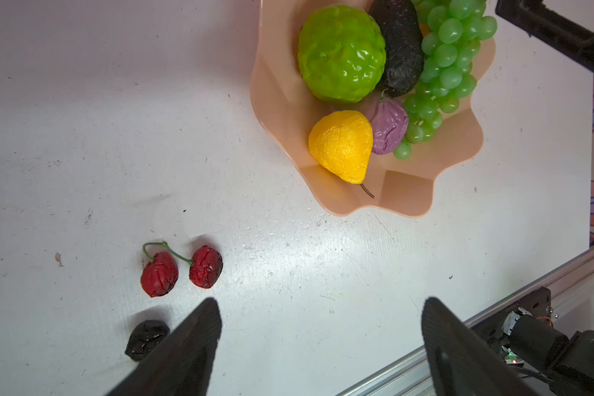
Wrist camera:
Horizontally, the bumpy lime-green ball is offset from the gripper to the right.
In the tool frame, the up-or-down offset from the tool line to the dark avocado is 7.9 cm up.
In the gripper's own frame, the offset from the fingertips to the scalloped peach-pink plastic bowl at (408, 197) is 9.3 cm right, 5.3 cm down and 15.6 cm forward.
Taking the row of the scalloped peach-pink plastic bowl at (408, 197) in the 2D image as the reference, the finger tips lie below it.
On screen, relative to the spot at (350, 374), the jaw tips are higher.
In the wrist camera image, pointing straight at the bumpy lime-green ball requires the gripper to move up.
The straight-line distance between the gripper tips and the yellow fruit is 13.3 cm.
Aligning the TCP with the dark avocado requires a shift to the right.
